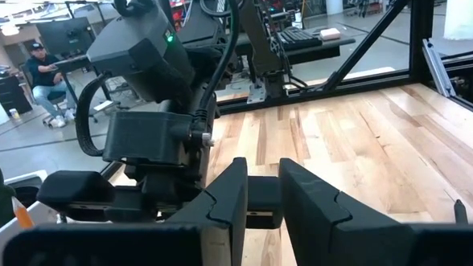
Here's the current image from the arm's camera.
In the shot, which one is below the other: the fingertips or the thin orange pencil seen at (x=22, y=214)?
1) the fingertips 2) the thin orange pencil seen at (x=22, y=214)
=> 2
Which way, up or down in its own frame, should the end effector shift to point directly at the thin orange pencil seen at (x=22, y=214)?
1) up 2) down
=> 2
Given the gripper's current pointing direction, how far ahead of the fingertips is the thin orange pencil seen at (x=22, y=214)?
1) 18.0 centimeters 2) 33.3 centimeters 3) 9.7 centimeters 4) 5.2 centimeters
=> 3
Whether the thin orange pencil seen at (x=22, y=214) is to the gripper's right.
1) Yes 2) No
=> 2
